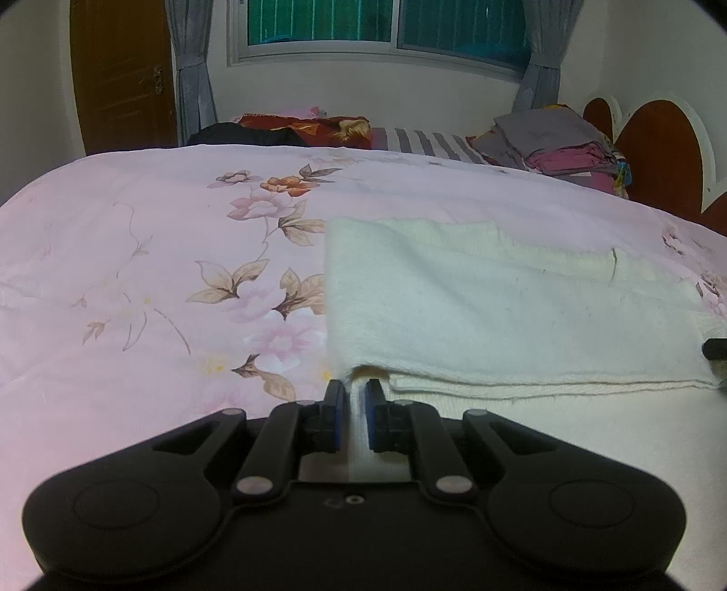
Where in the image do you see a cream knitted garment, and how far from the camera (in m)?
(477, 314), 0.202 m

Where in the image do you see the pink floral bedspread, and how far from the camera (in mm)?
(136,255), 237 mm

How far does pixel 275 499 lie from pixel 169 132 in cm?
219.4

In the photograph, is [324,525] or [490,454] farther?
[490,454]

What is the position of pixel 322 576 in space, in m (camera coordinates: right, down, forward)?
(-0.005, 0.040, 0.038)

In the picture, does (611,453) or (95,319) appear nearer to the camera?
(611,453)

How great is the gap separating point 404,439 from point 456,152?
5.061 ft

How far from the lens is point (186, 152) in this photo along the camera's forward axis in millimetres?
417

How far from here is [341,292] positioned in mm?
208

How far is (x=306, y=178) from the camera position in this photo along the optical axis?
1.116 feet

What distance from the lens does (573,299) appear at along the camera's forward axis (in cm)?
22.3

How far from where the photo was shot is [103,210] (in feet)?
0.96

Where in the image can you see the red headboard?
[654, 150]

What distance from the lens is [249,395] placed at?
158 millimetres

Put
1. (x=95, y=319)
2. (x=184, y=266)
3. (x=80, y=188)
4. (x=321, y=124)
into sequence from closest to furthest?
(x=95, y=319)
(x=184, y=266)
(x=80, y=188)
(x=321, y=124)

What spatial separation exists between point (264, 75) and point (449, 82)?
3.297 feet

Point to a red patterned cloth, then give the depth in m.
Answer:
(309,127), 1.200 m

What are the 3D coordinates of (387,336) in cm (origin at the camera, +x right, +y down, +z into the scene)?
(1.7, 1.5, 18.1)

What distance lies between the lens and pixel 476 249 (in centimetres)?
26.3

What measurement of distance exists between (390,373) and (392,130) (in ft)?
5.73

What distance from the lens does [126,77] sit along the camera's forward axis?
1.34 m
